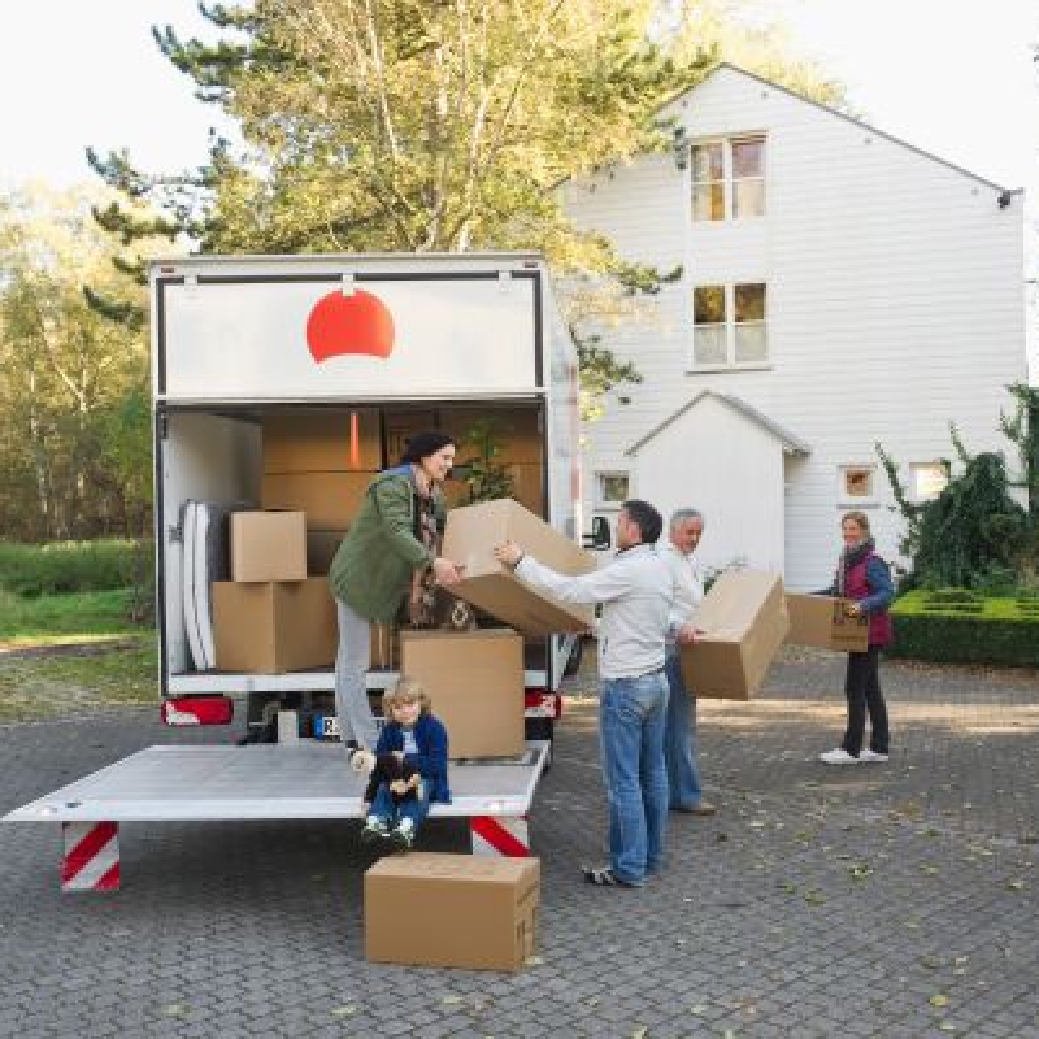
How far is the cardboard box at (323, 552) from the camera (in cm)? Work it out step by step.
Opposite edges: (324, 529), (324, 576)
Real span ≈ 31.4 cm
Span in pixels = 576 - 529 = 47 px
Focal length ≈ 1240 px
Distance = focal length * real span / span in pixels = 1240 * 31.4 / 47 = 828.4 cm
